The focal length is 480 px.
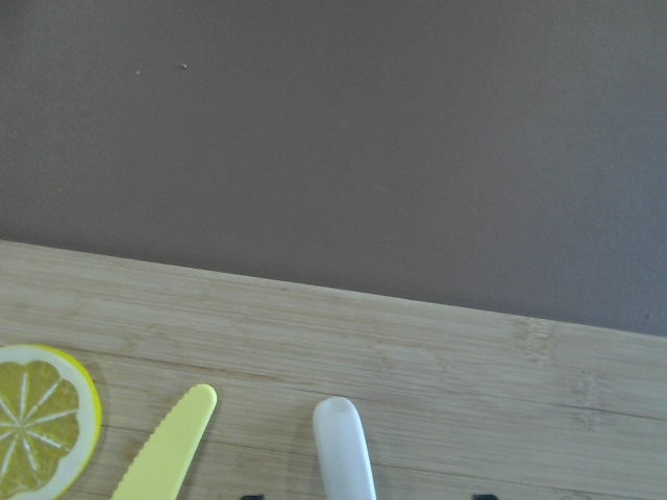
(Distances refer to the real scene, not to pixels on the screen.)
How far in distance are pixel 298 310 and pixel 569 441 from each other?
0.117 metres

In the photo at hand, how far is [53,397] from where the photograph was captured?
0.563 ft

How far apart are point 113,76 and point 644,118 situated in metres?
0.269

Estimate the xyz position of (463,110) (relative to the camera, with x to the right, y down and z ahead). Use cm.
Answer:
(6.5, -7.1, 24.4)

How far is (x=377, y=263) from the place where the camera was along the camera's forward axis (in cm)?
21.6

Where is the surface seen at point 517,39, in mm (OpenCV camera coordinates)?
(99, -115, 260)

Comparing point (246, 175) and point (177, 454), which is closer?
point (177, 454)

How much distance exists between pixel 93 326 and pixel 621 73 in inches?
11.24

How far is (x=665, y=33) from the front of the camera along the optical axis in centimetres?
27.0

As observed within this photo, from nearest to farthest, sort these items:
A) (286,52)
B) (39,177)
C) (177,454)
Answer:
(177,454), (39,177), (286,52)

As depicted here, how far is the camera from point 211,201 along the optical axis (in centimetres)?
21.8

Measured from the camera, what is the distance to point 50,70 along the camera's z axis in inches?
9.11

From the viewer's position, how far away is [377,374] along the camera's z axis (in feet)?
0.618

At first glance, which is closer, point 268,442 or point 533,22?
point 268,442

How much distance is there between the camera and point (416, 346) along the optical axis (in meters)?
0.193

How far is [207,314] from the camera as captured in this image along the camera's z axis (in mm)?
189

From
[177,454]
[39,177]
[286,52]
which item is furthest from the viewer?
[286,52]

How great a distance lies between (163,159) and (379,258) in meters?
0.109

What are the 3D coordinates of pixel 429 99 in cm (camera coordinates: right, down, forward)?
(4.8, -7.7, 24.4)

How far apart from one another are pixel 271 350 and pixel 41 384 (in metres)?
0.082

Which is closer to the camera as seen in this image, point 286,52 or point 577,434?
point 577,434

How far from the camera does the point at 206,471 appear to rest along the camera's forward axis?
173mm

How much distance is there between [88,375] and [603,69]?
287 mm
